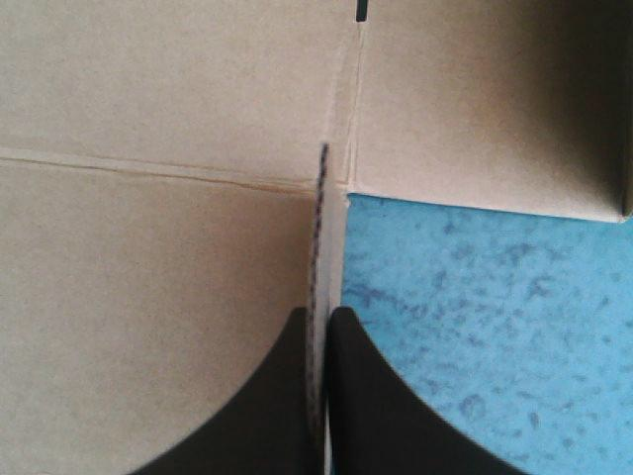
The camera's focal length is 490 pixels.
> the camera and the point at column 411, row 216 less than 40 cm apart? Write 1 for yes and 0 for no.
1
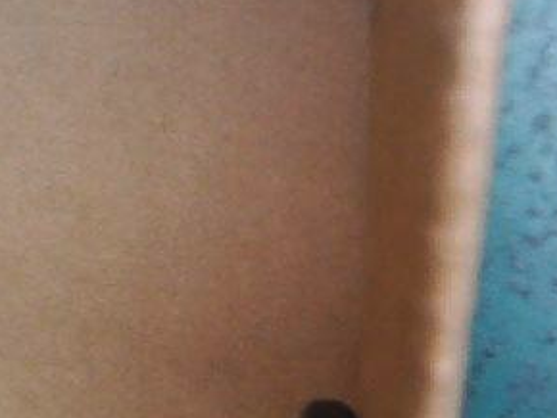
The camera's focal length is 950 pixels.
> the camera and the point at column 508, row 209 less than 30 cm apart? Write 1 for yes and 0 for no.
1
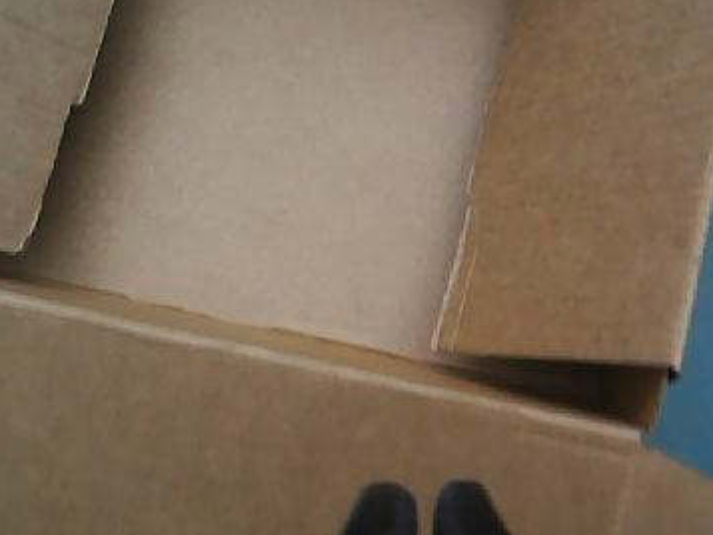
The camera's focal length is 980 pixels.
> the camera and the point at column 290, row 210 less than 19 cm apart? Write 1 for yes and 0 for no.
0
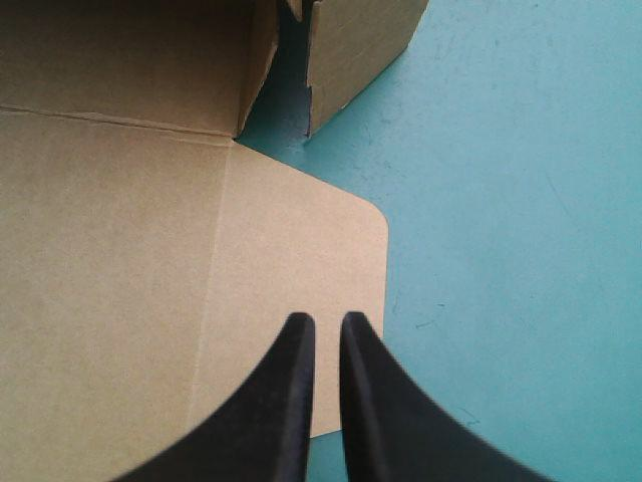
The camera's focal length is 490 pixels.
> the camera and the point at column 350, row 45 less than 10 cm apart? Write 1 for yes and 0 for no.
0
